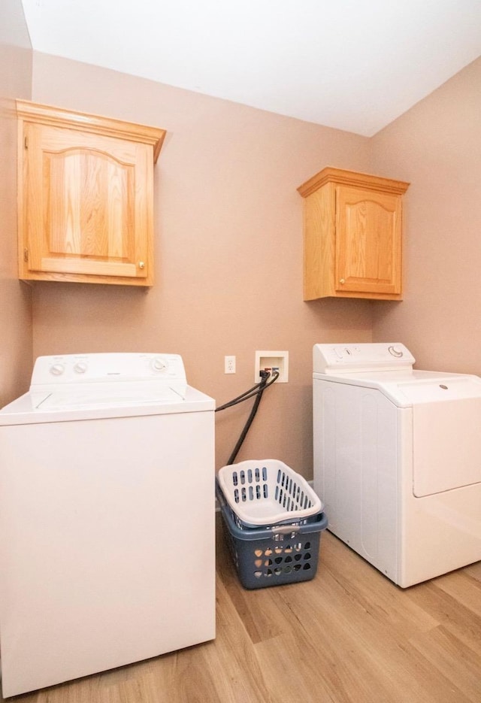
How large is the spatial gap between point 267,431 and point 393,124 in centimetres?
214

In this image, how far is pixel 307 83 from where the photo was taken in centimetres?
199

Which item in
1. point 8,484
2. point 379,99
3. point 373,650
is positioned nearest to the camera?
point 8,484

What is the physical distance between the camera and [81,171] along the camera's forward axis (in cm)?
160

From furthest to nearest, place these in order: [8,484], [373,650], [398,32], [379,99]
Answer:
[379,99] → [398,32] → [373,650] → [8,484]

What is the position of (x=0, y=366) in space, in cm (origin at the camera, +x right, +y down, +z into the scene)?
(-83, 5, 123)

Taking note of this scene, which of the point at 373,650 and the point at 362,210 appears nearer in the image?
the point at 373,650

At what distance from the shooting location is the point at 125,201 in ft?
5.47

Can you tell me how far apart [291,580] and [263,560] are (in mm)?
163

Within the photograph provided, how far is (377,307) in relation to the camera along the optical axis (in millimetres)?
2506

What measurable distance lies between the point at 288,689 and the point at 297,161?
255 centimetres

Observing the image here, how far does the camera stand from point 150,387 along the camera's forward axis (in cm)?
151

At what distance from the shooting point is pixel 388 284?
2.24 meters

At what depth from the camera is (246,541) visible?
145cm

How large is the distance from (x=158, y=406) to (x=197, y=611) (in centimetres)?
72

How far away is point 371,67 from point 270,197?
81cm

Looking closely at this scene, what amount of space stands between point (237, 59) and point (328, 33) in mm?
452

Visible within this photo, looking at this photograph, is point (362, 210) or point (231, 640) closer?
point (231, 640)

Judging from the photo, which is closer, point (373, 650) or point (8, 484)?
point (8, 484)

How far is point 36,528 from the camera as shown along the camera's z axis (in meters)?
1.03

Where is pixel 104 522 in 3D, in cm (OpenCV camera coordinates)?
(-41, 52, 108)

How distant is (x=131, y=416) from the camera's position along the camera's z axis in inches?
43.2

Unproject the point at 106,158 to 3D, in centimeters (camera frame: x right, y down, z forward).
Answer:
(-62, -89, 163)
